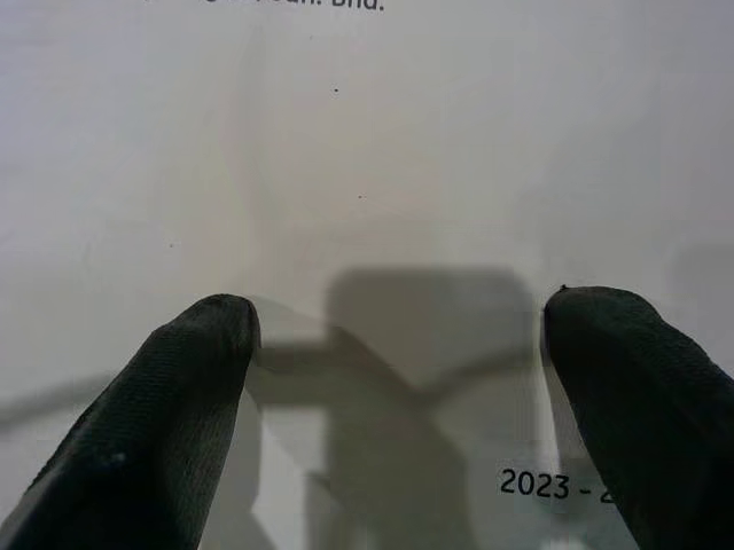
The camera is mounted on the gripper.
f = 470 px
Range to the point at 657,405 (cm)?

6 cm

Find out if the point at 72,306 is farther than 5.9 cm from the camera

yes

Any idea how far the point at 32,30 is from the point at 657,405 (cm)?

16 cm

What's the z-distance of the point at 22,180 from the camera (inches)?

4 in

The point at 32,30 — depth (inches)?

5 in

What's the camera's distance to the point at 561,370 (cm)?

9 cm

